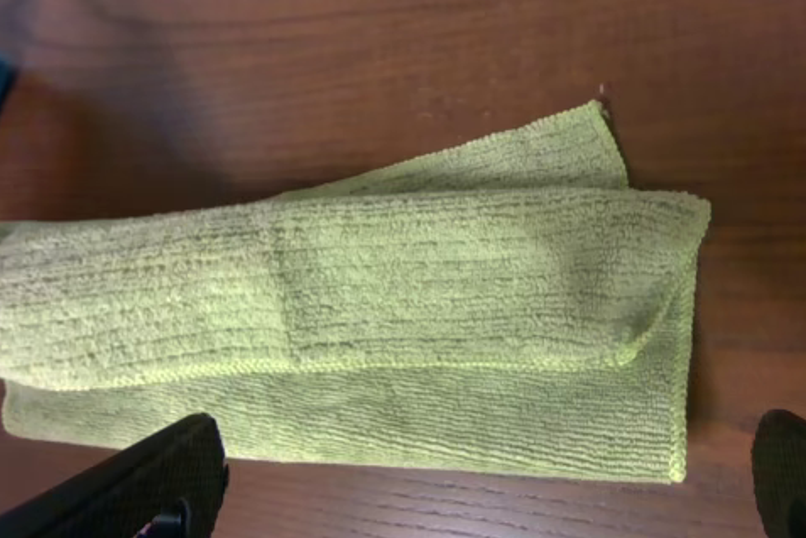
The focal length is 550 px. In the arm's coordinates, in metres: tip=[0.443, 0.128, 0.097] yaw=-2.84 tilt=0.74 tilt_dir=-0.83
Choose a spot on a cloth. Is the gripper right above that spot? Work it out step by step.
Cloth: pixel (419, 315)
Going straight down, the gripper lands at: (581, 423)
Gap right in the image ≈ -0.050 m
Gap up in the image ≈ 0.035 m
Image right, in the arm's axes = (cos(yaw), sin(yaw)) = (cos(-2.84), sin(-2.84)) = (-0.955, -0.297)
Image up, in the arm's axes = (-sin(yaw), cos(yaw)) = (0.297, -0.955)
Move = gap right * image right + gap up * image up = -0.050 * (-0.955, -0.297) + 0.035 * (0.297, -0.955) = (0.058, -0.019) m
Target = tip + move = (0.443, 0.128) + (0.058, -0.019) = (0.501, 0.109) m
Distance to move = sqrt(0.058^2 + (-0.019)^2) = 0.061 m
Lined up (within 0.02 m)? 0.061 >= 0.02, so no
